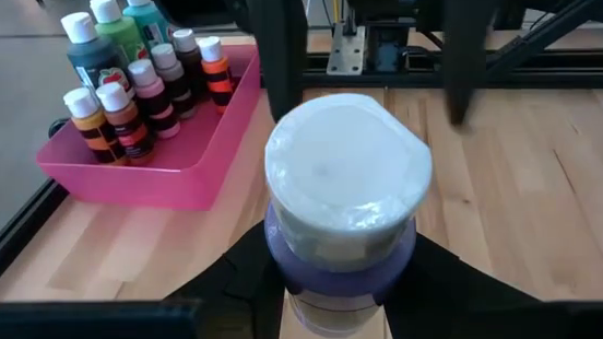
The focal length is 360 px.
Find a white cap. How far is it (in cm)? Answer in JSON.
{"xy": [77, 22], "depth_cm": 35.5}
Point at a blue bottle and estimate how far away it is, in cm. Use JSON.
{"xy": [142, 10], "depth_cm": 43.3}
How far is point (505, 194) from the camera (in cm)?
34.8
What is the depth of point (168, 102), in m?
0.445
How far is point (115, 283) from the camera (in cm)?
31.9
